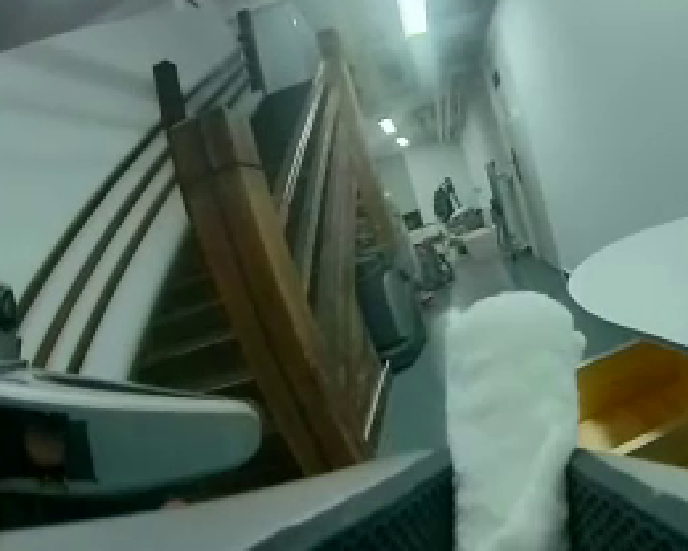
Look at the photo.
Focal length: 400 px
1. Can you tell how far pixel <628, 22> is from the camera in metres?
0.91 meters
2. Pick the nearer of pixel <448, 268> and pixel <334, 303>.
Pixel <334, 303>
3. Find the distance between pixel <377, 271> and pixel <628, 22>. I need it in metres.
1.74 meters
